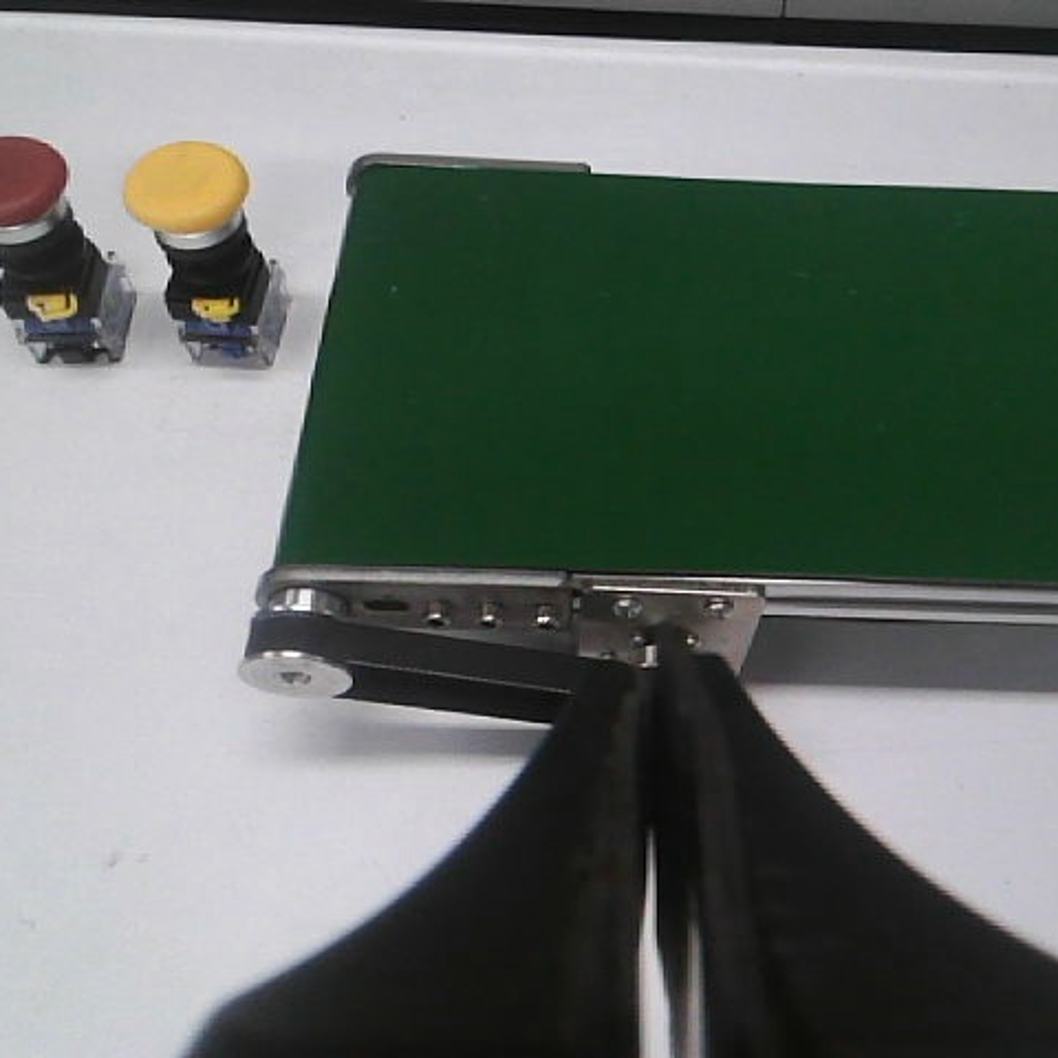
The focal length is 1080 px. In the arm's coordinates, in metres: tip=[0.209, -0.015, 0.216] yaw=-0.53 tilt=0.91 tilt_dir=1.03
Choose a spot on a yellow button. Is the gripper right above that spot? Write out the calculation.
Yellow button: pixel (188, 188)
Spot straight below the gripper: (598, 1017)
Gap right in the picture ≈ -0.140 m
Gap up in the picture ≈ 0.225 m
Picture right, in the arm's axes = (cos(yaw), sin(yaw)) = (cos(-0.53), sin(-0.53)) = (0.863, -0.506)
Picture up, in the arm's axes = (-sin(yaw), cos(yaw)) = (0.506, 0.863)
Move = gap right × picture right + gap up × picture up = -0.140 × (0.863, -0.506) + 0.225 × (0.506, 0.863) = (-0.007, 0.265) m
New position = tip + move = (0.209, -0.015) + (-0.007, 0.265) = (0.202, 0.250) m
Distance to move = √((-0.007)² + 0.265²) = 0.265 m
Lined up (within 0.02 m)? 0.265 ≥ 0.02, so no
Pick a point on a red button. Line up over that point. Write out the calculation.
Red button: pixel (1, 181)
Spot straight below the gripper: (598, 1017)
Gap right in the picture ≈ -0.196 m
Gap up in the picture ≈ 0.224 m
Picture right, in the arm's axes = (cos(yaw), sin(yaw)) = (cos(-0.53), sin(-0.53)) = (0.863, -0.506)
Picture up, in the arm's axes = (-sin(yaw), cos(yaw)) = (0.506, 0.863)
Move = gap right × picture right + gap up × picture up = -0.196 × (0.863, -0.506) + 0.224 × (0.506, 0.863) = (-0.056, 0.292) m
New position = tip + move = (0.209, -0.015) + (-0.056, 0.292) = (0.153, 0.277) m
Distance to move = √((-0.056)² + 0.292²) = 0.297 m
Lined up already (within 0.02 m)? 0.297 ≥ 0.02, so no
